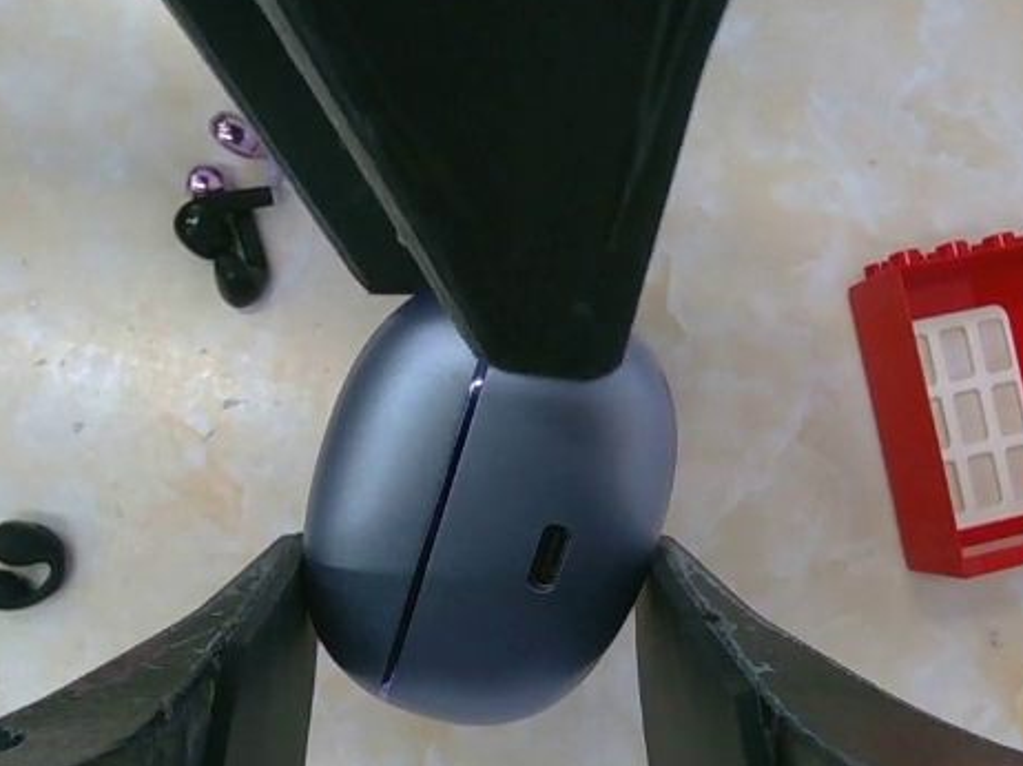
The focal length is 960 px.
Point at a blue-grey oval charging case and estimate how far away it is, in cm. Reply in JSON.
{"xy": [497, 474], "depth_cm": 12.0}
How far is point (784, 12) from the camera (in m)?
0.322
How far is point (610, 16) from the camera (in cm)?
7.4
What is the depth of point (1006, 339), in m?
0.323
